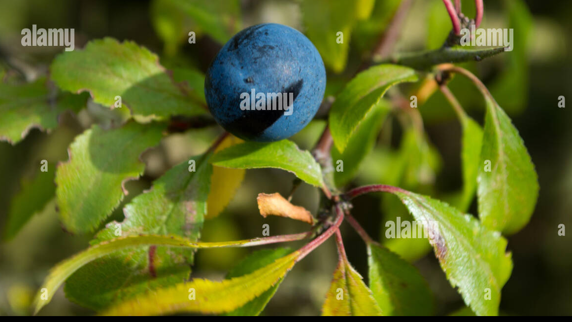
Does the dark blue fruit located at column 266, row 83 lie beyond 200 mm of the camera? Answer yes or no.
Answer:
no
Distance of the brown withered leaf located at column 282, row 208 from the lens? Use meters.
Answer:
about 0.069 m
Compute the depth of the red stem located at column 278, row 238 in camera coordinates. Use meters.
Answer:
about 0.069 m
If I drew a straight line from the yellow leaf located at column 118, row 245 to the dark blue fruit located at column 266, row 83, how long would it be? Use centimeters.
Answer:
about 2.1 cm
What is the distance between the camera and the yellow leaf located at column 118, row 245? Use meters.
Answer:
about 0.063 m
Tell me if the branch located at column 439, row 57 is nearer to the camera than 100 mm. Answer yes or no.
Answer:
yes
